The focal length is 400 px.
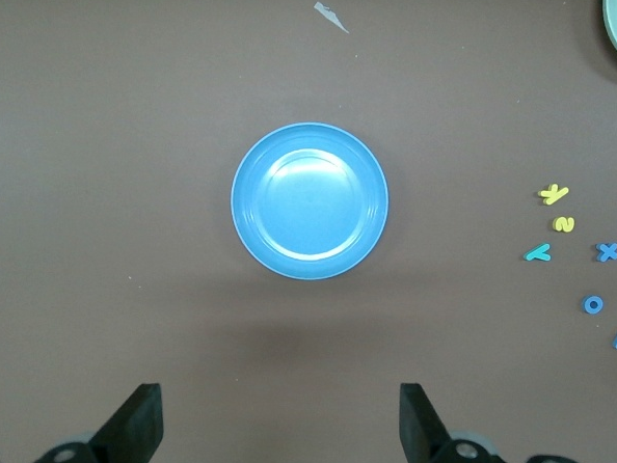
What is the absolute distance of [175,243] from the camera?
535 millimetres

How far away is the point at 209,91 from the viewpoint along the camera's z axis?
1.693 ft

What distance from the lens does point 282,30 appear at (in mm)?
509

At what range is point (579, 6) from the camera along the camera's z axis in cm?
51.1

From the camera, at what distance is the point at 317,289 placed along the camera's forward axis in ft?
1.782

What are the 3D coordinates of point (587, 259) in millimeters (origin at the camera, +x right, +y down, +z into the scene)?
(379, 37, 543)

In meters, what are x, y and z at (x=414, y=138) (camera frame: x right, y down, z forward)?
(0.138, -0.121, 0.525)

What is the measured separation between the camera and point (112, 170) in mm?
525

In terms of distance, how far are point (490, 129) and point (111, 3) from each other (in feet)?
1.662

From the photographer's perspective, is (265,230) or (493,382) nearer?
(265,230)

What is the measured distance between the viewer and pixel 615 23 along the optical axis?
50.6cm

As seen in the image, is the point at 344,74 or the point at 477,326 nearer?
the point at 344,74

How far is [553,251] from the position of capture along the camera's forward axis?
0.541 meters

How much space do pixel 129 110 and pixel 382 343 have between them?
17.94 inches

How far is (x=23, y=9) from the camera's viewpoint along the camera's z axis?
50.4 cm

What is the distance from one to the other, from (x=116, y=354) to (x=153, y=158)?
27.4cm

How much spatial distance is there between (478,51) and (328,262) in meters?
0.330

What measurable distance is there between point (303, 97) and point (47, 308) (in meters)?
0.448

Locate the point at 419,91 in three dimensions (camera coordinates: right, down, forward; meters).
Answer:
(0.142, -0.179, 0.519)

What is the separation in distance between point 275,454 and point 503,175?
0.498 metres
